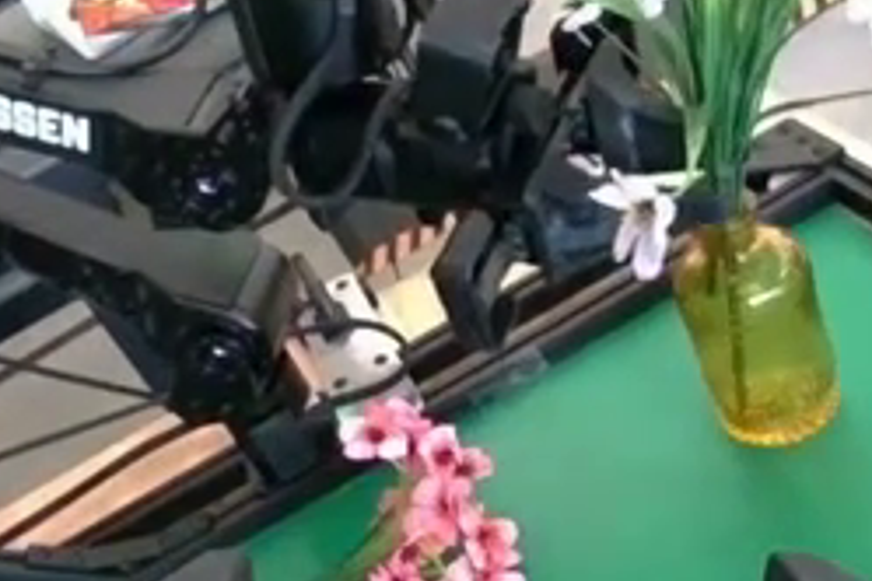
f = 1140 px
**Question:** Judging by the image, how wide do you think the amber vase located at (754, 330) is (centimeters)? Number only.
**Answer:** 6.3

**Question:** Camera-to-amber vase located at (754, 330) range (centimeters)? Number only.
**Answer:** 53.5

